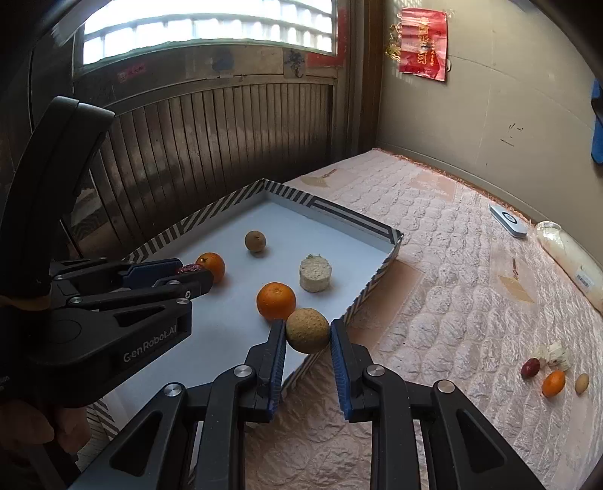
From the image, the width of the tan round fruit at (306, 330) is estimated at 22 mm.
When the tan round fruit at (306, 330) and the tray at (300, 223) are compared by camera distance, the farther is the tray.
